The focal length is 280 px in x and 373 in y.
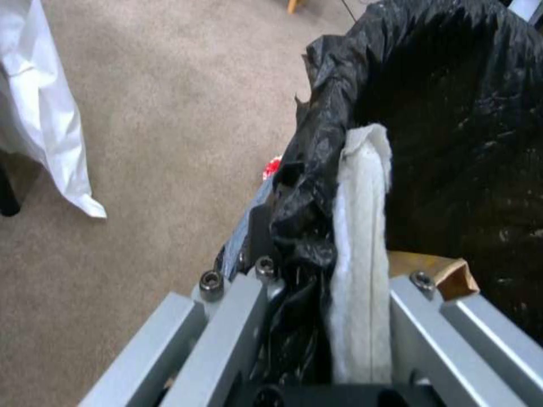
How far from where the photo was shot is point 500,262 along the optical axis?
19.2cm

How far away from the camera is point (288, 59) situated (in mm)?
1141

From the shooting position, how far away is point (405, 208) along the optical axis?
0.687ft

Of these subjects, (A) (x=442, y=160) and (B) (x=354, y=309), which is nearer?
(B) (x=354, y=309)

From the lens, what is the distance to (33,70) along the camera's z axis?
15.70 inches

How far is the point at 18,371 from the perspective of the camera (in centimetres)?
37.7

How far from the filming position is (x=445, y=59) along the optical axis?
0.478 ft

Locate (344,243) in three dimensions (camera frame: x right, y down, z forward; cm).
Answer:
(2.5, 1.1, 9.5)

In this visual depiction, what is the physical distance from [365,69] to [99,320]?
488 millimetres

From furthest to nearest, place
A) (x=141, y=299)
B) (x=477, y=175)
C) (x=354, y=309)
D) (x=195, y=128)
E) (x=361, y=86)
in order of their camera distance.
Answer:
1. (x=195, y=128)
2. (x=141, y=299)
3. (x=477, y=175)
4. (x=361, y=86)
5. (x=354, y=309)

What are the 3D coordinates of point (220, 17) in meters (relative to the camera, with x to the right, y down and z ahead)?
(-0.209, -0.566, 1.144)

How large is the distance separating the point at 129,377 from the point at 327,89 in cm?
9.7

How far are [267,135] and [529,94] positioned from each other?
0.706 metres

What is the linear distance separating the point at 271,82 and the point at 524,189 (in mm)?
902

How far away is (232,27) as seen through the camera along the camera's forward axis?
113.7cm

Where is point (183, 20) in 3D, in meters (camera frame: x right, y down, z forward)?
(-0.327, -0.505, 1.036)

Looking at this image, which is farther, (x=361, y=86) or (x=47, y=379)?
(x=47, y=379)

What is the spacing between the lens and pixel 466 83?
0.508 ft

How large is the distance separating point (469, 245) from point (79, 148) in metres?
0.567

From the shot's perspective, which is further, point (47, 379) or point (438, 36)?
point (47, 379)

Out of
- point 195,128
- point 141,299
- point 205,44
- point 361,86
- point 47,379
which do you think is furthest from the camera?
point 205,44

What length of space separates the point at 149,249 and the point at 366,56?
1.666 ft

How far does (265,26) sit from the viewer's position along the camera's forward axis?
1240mm
